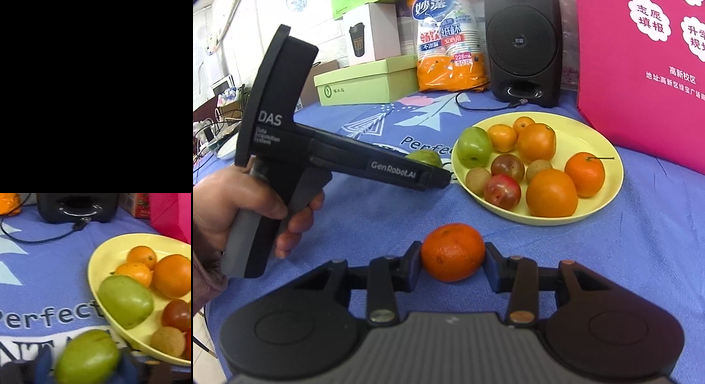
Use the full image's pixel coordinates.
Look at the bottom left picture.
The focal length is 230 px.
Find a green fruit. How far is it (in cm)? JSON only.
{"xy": [87, 361], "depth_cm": 13.0}
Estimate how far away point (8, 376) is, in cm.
8.6
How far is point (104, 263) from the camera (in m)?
0.236
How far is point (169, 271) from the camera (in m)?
0.203
